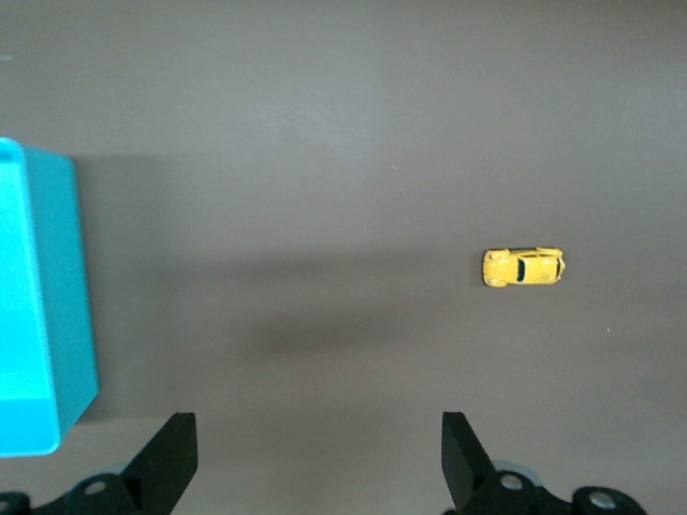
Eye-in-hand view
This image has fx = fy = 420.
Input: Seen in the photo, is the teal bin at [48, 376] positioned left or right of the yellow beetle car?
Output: left
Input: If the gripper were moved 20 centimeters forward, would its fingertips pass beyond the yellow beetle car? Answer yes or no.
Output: no
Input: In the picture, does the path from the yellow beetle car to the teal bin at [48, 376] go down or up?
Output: down
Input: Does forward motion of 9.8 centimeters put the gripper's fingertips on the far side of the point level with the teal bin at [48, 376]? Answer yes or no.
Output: no
